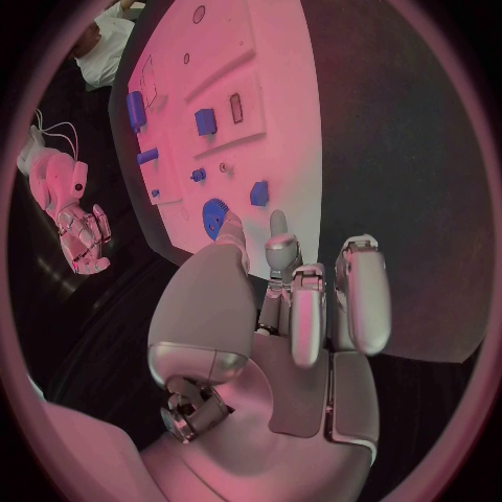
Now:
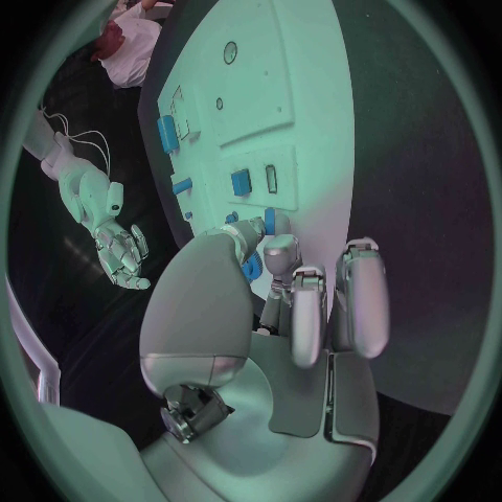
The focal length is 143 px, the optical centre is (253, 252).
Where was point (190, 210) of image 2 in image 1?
[157, 187]
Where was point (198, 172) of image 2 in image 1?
[164, 138]
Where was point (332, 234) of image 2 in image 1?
[305, 149]
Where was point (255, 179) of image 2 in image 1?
[220, 115]
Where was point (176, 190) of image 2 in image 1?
[140, 160]
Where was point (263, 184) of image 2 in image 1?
[228, 117]
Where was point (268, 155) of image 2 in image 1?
[232, 85]
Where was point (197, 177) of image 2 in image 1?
[163, 145]
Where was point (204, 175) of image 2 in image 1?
[170, 139]
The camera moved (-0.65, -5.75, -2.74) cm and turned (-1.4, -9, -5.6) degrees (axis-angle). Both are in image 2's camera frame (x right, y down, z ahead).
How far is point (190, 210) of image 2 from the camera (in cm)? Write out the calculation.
Match in image 1: (157, 187)
Lens distortion: too large to triangulate
Depth by eye ~ 31.2 cm
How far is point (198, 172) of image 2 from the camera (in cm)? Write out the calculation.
Match in image 1: (164, 138)
Lens distortion: too large to triangulate
Depth by eye ~ 23.2 cm
